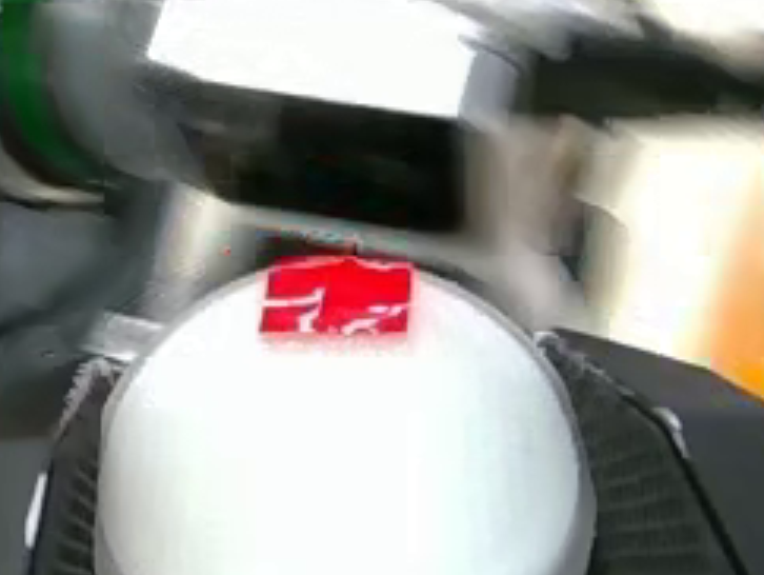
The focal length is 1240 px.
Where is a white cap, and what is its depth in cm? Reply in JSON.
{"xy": [342, 529], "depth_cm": 8.2}
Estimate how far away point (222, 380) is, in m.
0.092
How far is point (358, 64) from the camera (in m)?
0.167
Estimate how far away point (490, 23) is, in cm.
16.6
